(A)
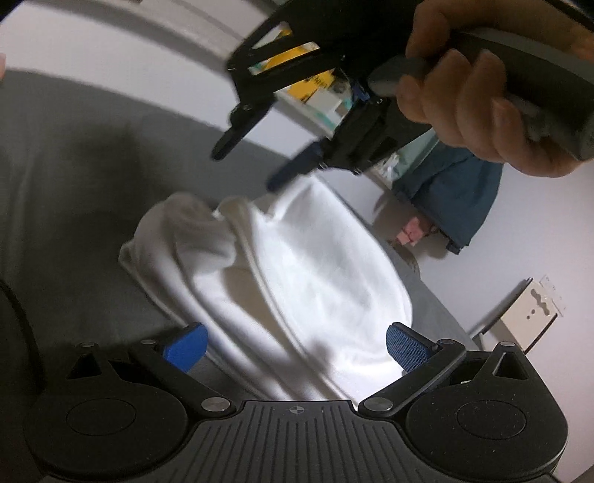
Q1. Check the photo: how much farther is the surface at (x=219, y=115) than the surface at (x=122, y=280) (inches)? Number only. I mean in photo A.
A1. 14.3

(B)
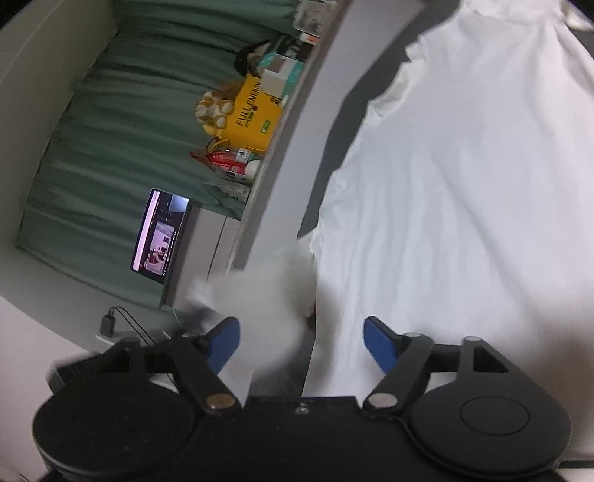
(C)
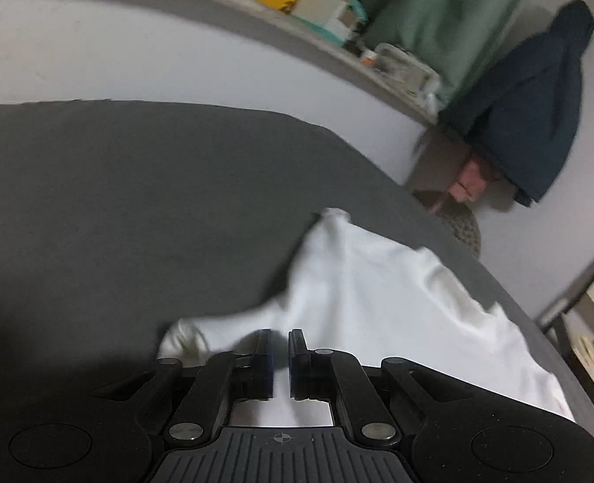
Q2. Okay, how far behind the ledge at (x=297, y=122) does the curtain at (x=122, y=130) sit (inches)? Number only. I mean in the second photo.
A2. 17.5

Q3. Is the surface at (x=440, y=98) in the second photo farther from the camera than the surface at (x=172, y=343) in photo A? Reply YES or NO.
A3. YES

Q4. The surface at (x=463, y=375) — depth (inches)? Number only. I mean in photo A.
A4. 3.1

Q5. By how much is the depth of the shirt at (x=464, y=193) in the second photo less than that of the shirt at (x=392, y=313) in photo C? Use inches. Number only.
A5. 2.0

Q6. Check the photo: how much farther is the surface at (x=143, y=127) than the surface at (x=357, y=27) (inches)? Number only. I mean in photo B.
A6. 16.3

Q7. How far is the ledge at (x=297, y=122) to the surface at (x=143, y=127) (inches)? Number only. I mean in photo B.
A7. 40.7

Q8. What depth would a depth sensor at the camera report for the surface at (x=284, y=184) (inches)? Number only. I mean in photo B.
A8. 29.0

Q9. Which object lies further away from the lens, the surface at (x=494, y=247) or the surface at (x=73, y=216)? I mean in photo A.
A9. surface at (x=494, y=247)

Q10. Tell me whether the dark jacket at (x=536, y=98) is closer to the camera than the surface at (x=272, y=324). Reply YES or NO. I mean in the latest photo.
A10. NO

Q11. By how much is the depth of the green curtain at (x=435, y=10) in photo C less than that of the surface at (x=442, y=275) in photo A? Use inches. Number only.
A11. 27.8

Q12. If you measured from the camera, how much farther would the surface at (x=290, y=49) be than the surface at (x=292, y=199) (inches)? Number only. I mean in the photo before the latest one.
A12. 13.2

